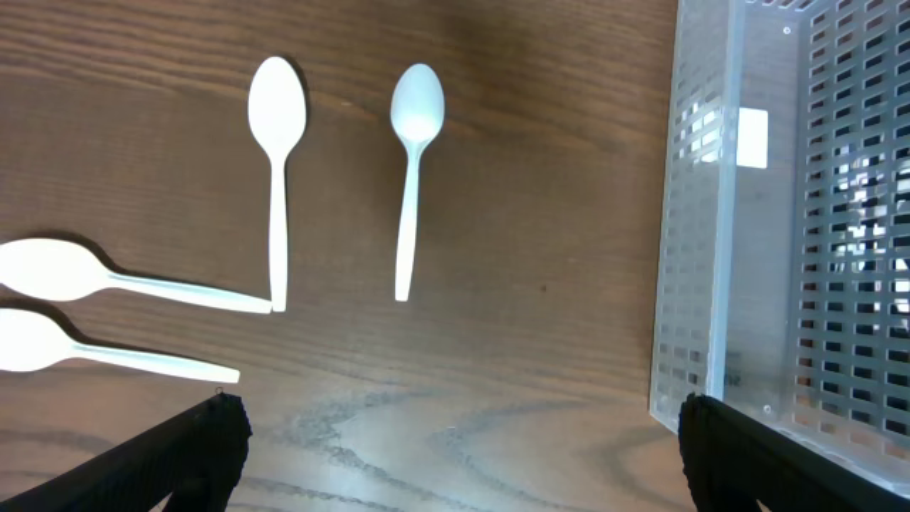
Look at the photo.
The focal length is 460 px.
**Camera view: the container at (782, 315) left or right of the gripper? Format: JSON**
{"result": "right"}

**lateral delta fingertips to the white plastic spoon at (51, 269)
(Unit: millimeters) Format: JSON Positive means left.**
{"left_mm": 261}

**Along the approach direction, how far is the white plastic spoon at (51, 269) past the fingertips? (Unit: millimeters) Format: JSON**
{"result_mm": 188}

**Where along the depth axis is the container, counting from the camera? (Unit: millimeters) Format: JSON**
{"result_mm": 342}

